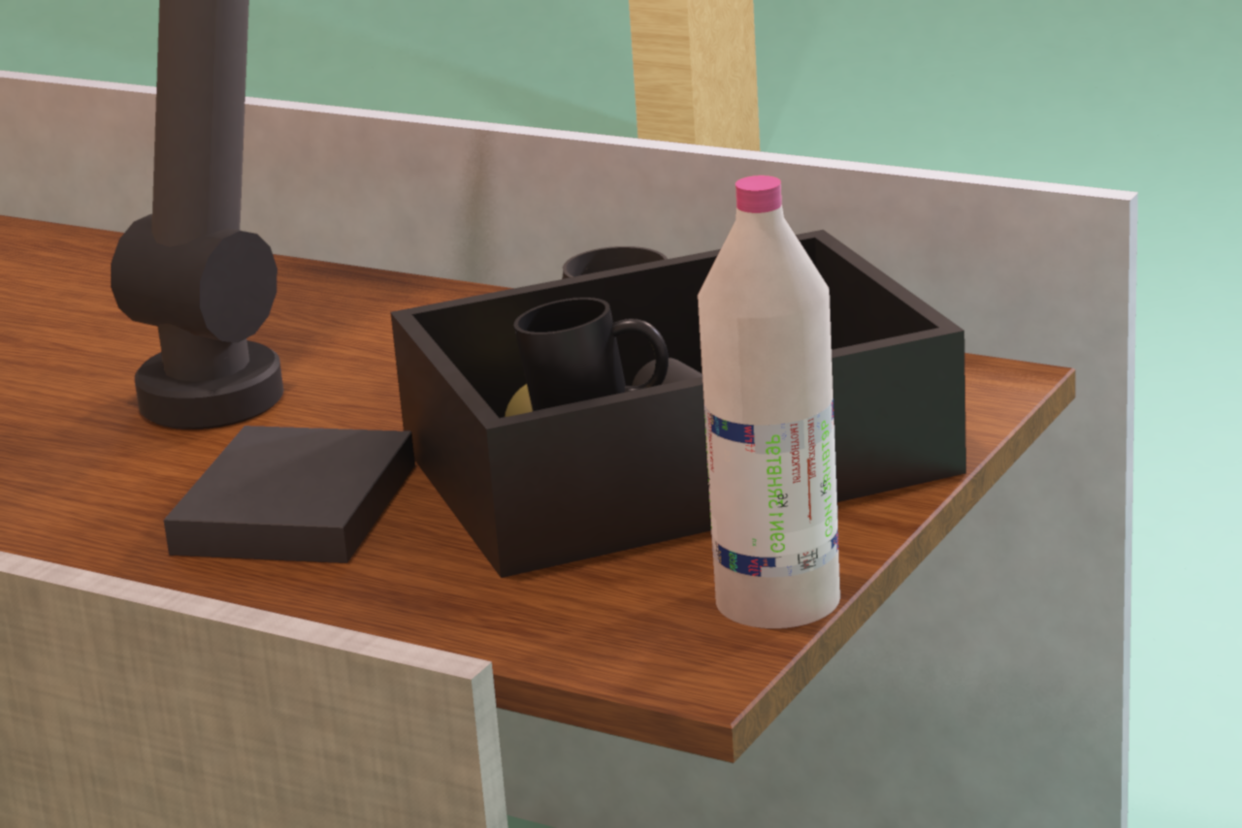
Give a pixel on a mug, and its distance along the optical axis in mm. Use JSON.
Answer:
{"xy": [578, 352], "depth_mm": 1882}

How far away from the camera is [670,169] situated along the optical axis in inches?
94.89

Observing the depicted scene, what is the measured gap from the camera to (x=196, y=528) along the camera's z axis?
192.9cm

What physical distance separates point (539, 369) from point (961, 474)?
0.346 metres

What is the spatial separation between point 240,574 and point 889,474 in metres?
0.498

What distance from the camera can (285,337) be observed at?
234.3 cm

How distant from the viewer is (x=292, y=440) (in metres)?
2.051

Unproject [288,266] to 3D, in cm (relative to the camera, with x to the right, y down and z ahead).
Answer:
(-32.7, -14.6, 251.9)

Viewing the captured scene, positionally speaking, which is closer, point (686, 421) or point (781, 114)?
point (686, 421)

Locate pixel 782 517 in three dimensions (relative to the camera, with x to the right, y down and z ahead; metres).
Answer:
(0.110, 0.070, 1.742)

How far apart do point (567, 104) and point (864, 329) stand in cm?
331.4

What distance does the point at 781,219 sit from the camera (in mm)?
1694

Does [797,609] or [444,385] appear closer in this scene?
[797,609]

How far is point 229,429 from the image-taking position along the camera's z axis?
2157 mm

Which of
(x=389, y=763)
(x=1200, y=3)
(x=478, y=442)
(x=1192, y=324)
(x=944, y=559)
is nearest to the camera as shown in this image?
(x=389, y=763)

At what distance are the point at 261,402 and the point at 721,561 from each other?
0.555 m

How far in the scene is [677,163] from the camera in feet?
7.887

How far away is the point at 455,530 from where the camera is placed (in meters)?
1.951
